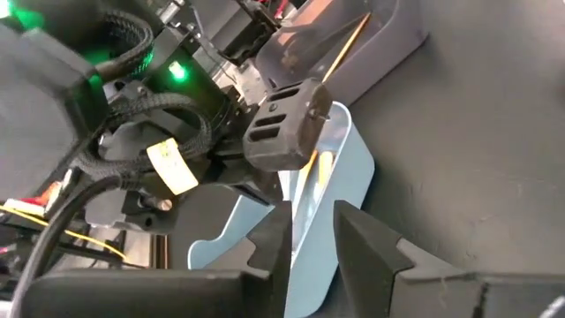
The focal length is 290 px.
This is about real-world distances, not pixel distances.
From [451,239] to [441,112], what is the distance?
0.409 feet

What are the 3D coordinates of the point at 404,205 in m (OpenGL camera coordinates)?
(0.109, -0.039, -0.260)

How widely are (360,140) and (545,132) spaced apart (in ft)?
0.447

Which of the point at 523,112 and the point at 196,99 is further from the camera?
the point at 523,112

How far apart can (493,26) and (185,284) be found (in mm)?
366

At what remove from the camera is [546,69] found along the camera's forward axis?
234 millimetres

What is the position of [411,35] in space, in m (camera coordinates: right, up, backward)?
(0.145, 0.144, -0.324)

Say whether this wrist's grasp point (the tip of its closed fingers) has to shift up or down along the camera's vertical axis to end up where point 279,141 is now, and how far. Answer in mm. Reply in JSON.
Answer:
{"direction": "up", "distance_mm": 29}

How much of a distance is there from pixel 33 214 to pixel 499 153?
7.692 feet

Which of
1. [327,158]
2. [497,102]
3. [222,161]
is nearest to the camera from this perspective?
[222,161]

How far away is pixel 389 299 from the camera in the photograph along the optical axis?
2.39 inches

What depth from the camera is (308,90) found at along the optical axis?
150 millimetres

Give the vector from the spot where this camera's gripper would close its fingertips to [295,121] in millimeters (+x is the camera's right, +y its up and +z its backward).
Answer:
(-5, 39, -32)

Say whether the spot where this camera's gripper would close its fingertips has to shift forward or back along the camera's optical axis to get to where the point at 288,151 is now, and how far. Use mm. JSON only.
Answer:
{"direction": "forward", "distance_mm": 33}

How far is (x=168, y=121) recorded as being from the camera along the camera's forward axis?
0.162 metres

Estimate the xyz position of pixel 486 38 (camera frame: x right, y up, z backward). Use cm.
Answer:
(20.1, 12.3, -28.2)

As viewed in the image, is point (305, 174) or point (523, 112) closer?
point (523, 112)

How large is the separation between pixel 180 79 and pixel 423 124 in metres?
0.233

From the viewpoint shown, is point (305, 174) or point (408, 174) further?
point (305, 174)

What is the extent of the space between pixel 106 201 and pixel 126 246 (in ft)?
9.825

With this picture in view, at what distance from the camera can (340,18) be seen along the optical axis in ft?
1.439

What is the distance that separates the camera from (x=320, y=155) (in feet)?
1.157

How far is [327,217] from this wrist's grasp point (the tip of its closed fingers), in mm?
129

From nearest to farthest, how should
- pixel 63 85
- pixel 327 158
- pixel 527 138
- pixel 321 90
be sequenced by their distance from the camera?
pixel 63 85 → pixel 321 90 → pixel 527 138 → pixel 327 158

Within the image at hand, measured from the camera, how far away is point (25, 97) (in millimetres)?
95

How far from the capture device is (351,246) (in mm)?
83

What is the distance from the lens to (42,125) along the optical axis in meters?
0.103
